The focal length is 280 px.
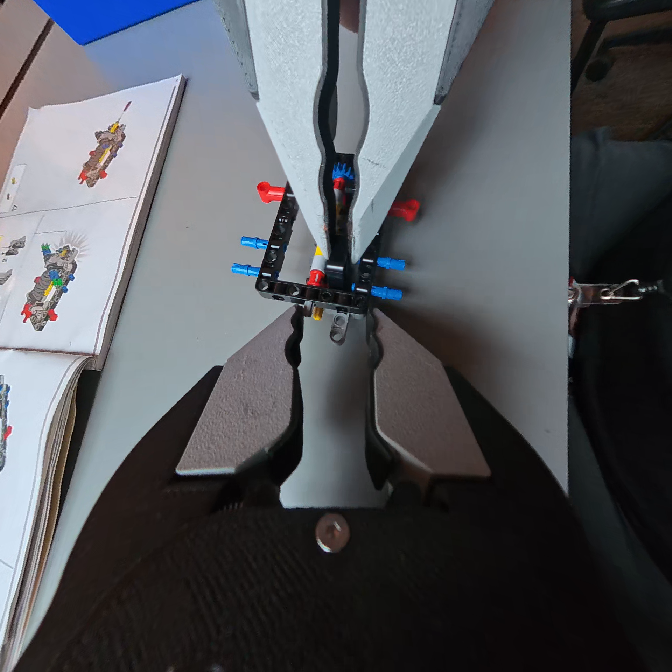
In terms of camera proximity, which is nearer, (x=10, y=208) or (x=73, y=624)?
(x=73, y=624)

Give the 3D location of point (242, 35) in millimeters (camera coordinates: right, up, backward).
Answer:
(-30, 95, -89)

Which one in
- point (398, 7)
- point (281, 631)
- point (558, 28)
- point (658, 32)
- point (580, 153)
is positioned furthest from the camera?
point (658, 32)

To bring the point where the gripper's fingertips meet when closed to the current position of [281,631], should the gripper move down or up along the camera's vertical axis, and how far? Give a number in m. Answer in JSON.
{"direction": "down", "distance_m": 0.056}

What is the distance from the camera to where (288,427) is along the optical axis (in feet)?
0.240

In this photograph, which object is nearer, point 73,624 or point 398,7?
point 73,624

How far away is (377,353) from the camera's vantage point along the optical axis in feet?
0.338

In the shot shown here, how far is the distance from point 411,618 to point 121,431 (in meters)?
0.202

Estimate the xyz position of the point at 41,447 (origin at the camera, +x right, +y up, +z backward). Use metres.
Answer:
(-0.177, -0.067, -0.169)

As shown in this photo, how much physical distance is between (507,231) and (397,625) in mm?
169

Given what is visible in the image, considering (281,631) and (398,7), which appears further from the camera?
(398,7)

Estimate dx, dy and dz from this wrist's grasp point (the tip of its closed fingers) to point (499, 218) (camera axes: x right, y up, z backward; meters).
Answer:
(0.090, 0.049, -0.002)

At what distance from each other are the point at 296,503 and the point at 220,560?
0.348ft

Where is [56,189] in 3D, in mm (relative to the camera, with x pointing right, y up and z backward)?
(-259, 135, -261)

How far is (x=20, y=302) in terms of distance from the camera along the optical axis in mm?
228

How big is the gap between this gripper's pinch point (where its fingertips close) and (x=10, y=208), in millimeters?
354

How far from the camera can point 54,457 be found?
171mm

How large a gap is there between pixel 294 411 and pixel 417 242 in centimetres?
12.7

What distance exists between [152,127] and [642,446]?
42.7 cm

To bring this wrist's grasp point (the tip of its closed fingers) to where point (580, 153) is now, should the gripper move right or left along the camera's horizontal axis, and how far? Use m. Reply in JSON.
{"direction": "right", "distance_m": 0.225}

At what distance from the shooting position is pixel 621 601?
17.8 centimetres

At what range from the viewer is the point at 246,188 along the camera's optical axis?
8.16 inches

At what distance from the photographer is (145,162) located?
0.778ft

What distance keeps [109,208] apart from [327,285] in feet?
0.719

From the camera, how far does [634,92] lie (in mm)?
866

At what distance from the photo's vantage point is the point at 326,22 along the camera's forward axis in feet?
0.274

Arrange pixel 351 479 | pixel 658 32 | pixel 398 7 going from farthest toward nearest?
pixel 658 32, pixel 351 479, pixel 398 7
